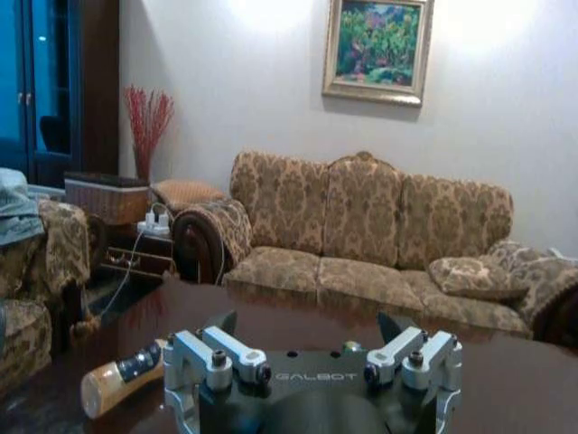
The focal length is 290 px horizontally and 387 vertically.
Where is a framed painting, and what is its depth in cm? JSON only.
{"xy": [377, 38], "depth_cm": 232.3}
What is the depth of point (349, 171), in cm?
219.6
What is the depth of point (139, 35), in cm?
254.2
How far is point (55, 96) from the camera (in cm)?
227.9
